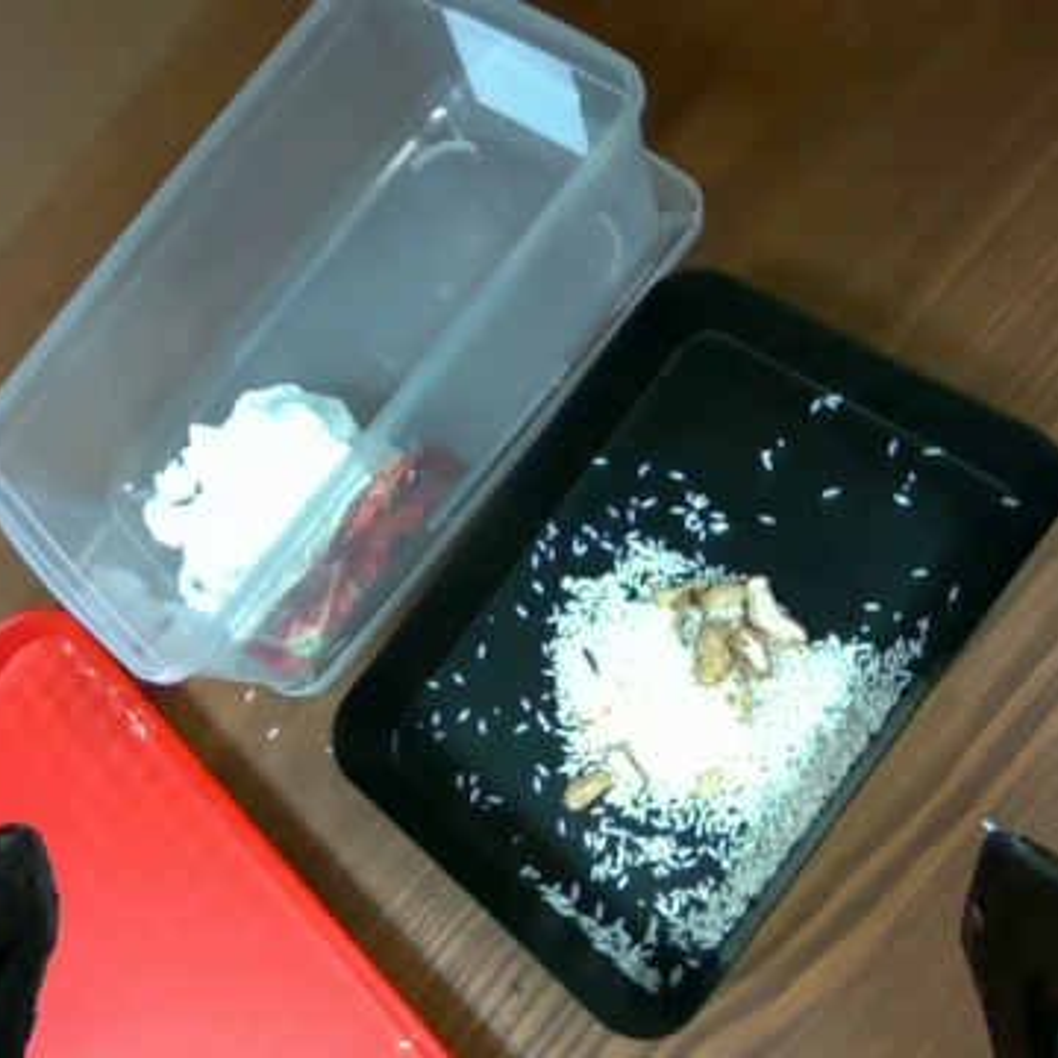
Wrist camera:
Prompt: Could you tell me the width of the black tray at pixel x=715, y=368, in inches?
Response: 7.5 inches.

